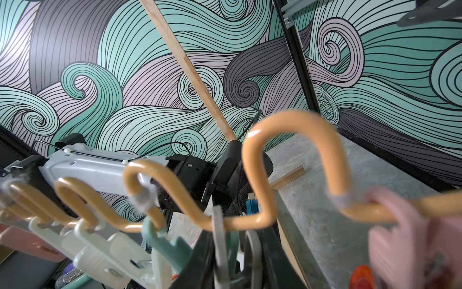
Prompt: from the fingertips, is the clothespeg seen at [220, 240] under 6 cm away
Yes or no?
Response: yes

